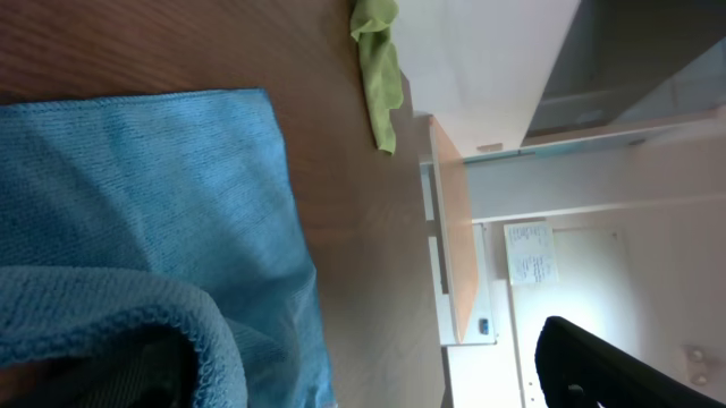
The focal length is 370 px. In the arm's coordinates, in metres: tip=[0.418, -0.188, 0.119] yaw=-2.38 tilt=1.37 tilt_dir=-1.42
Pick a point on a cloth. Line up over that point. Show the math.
Cloth: at (148, 203)
Going straight down, the gripper lands at: (227, 339)
Gap right in the image ≈ 0.024 m, after correcting for the viewing angle (in raw pixels, the point is left of the landing spot)
Gap up in the image ≈ 0.070 m
Image right, in the arm's axes = (cos(yaw), sin(yaw)) = (cos(-2.38), sin(-2.38)) = (-0.724, -0.690)
Image up, in the arm's axes = (-sin(yaw), cos(yaw)) = (0.690, -0.724)
Move = gap right * image right + gap up * image up = 0.024 * (-0.724, -0.690) + 0.070 * (0.690, -0.724) = (0.031, -0.067) m
Target = tip + move = (0.418, -0.188) + (0.031, -0.067) = (0.449, -0.255) m
Distance to move = sqrt(0.031^2 + (-0.067)^2) = 0.074 m
Lined up already (within 0.02 m)? 0.074 >= 0.02, so no
